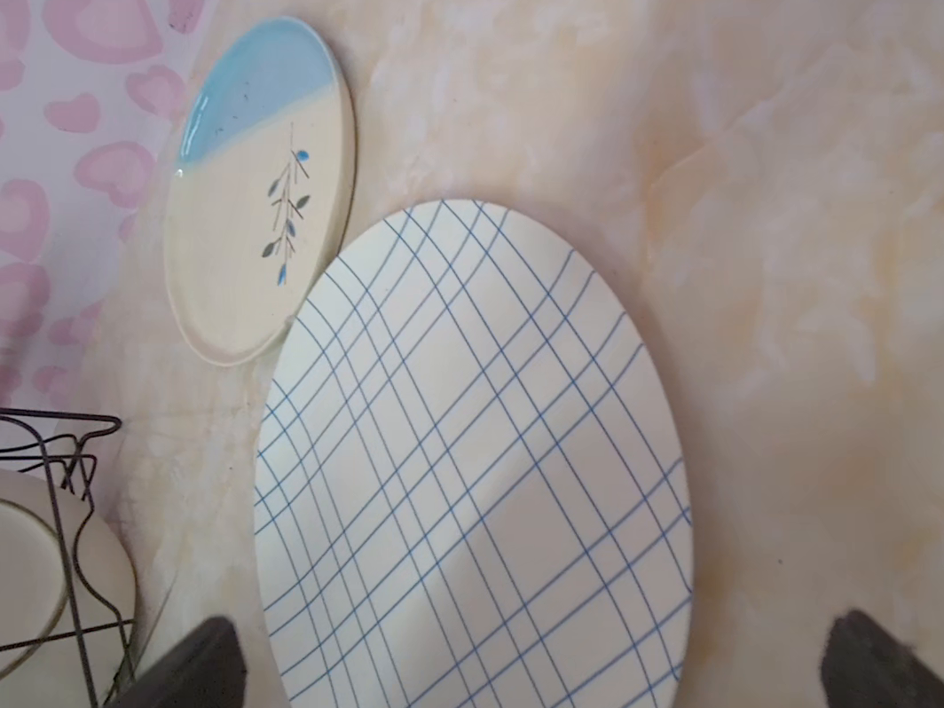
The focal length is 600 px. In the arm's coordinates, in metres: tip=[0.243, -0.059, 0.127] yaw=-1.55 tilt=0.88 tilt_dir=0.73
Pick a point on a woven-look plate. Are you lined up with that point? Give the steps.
Woven-look plate: at (477, 531)
Where the gripper would land if it went straight down: (757, 533)
Error right in the picture: about -0.112 m
Error up in the picture: about -0.010 m
Picture right, in the arm's axes = (cos(yaw), sin(yaw)) = (cos(-1.55), sin(-1.55)) = (0.021, -1.000)
Picture up, in the arm's axes = (-sin(yaw), cos(yaw)) = (1.000, 0.021)
Move = error right * picture right + error up * picture up = -0.112 * (0.021, -1.000) + (-0.010) * (1.000, 0.021) = (-0.012, 0.112) m
Goal = tip + move = (0.243, -0.059) + (-0.012, 0.112) = (0.231, 0.053) m
Distance to move = sqrt((-0.012)^2 + 0.112^2) = 0.113 m
Lined up (within 0.02 m)? 0.113 >= 0.02, so no
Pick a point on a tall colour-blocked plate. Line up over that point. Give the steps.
Tall colour-blocked plate: at (259, 202)
Where the gripper would land if it went straight down: (757, 533)
Error right in the picture: about -0.292 m
Error up in the picture: about 0.160 m
Picture right, in the arm's axes = (cos(yaw), sin(yaw)) = (cos(-1.55), sin(-1.55)) = (0.021, -1.000)
Picture up, in the arm's axes = (-sin(yaw), cos(yaw)) = (1.000, 0.021)
Move = error right * picture right + error up * picture up = -0.292 * (0.021, -1.000) + 0.160 * (1.000, 0.021) = (0.154, 0.295) m
Goal = tip + move = (0.243, -0.059) + (0.154, 0.295) = (0.397, 0.236) m
Distance to move = sqrt(0.154^2 + 0.295^2) = 0.333 m
Lined up before moving (within 0.02 m)? 0.333 >= 0.02, so no
